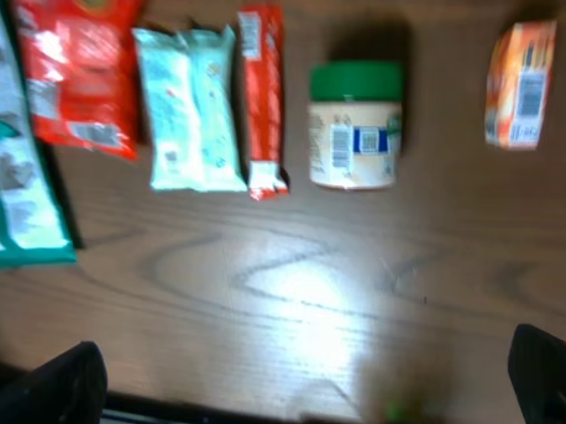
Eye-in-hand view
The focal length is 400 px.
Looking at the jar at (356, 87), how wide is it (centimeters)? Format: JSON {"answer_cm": 6.1}
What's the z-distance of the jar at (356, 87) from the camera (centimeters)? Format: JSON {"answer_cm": 25.6}
